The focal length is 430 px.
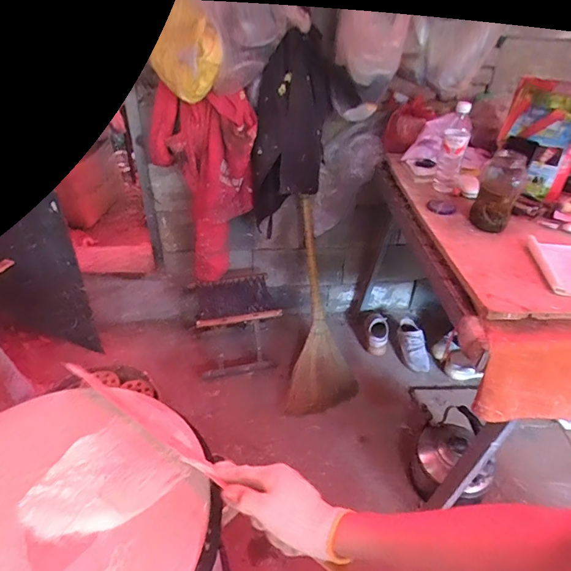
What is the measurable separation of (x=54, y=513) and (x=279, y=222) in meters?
1.376

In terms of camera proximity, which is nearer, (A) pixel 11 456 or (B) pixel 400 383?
(A) pixel 11 456

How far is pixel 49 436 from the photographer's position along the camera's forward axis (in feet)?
1.901

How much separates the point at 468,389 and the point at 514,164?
1.008 metres

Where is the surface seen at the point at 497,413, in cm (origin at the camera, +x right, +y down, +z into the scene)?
(41.2, 24.9, 84.0)

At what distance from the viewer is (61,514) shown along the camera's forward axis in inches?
19.13

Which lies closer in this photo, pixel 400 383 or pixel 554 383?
pixel 554 383

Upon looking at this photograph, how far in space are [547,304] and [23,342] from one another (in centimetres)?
189.3

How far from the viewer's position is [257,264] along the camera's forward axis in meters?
1.824

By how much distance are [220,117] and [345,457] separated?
45.13 inches

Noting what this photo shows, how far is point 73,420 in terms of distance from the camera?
60.0cm

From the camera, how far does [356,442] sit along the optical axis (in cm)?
147.1

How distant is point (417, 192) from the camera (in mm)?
1204

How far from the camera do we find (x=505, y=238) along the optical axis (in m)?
1.022

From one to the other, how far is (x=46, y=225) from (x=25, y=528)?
0.881 m

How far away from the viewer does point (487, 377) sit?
0.786m

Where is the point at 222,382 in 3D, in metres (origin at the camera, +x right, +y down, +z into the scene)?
(-0.241, 0.369, 1.638)

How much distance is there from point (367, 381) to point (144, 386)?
89.1cm

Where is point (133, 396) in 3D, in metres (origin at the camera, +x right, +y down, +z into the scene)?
(-0.225, 0.164, 0.638)

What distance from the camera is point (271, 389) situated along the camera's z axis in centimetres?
171.6

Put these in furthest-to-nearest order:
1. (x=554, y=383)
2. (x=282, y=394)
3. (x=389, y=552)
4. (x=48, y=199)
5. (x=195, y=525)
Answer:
(x=282, y=394)
(x=48, y=199)
(x=554, y=383)
(x=195, y=525)
(x=389, y=552)

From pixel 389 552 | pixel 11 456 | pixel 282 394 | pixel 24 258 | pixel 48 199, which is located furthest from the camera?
pixel 282 394

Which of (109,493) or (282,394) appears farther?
(282,394)
